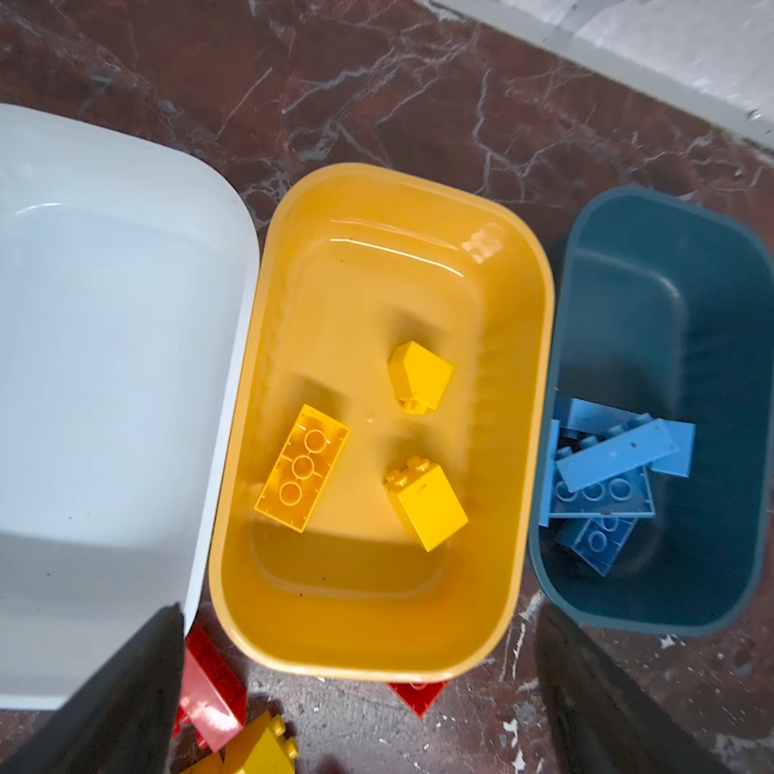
Q: With respect to the marble @ column 280, row 87, does a leftward slide of the gripper in the camera image move it toward it or away from it?
A: Toward it.
Q: Does moving the marble @ column 280, row 87 a short way to the right in the image take it farther from the yellow brick @ column 418, row 369?
A: No.
Q: When a scanner sweeps this picture from top to bottom, does it reach the marble @ column 280, row 87 later than the yellow brick @ column 418, row 369?
A: No.
